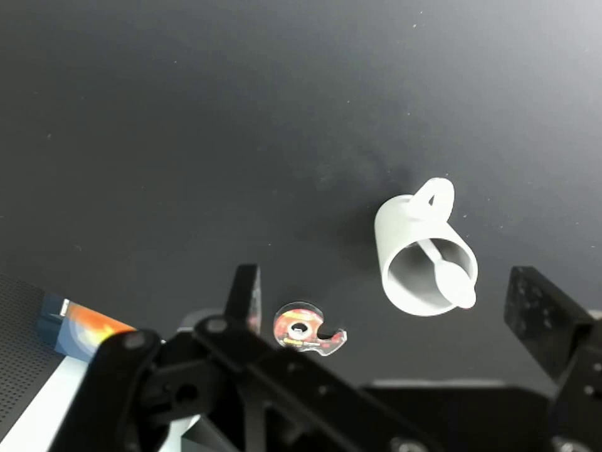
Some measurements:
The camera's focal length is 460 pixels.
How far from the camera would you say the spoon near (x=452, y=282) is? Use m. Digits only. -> 0.435
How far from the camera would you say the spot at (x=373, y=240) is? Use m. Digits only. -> 0.553
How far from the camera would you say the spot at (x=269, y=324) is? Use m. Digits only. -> 0.607
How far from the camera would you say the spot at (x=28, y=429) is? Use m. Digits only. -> 0.860
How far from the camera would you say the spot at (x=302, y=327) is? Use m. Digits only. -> 0.594
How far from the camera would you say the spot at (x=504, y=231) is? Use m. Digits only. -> 0.544
